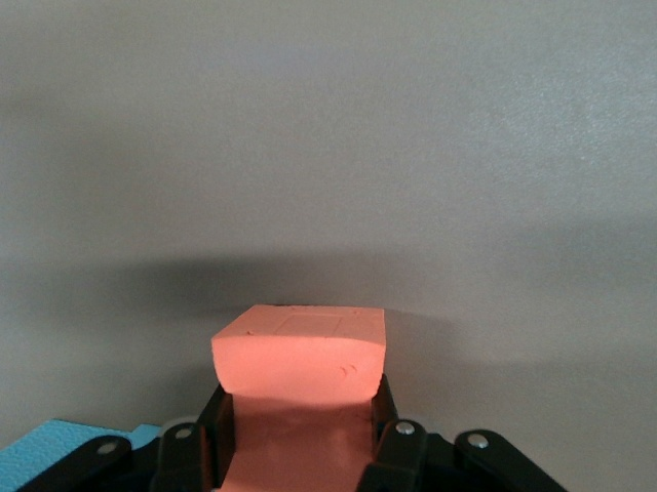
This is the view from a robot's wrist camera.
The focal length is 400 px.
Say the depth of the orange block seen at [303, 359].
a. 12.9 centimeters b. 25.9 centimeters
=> a.
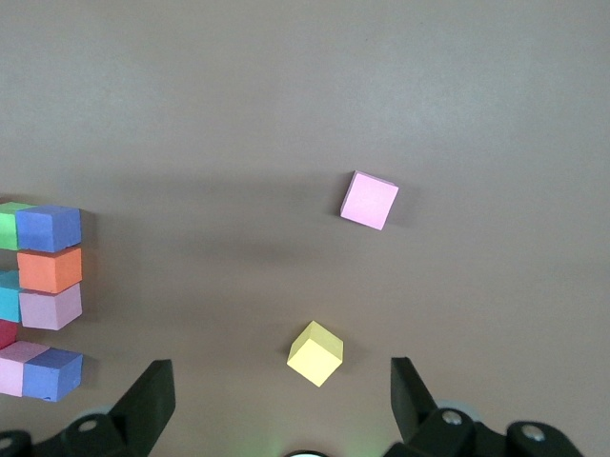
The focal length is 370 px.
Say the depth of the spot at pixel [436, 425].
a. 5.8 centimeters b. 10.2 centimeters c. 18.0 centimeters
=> b.
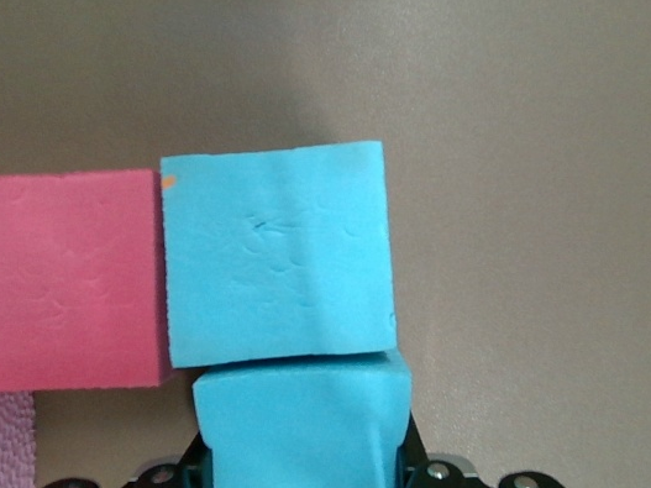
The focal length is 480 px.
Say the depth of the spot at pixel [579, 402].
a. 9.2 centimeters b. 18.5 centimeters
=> b.
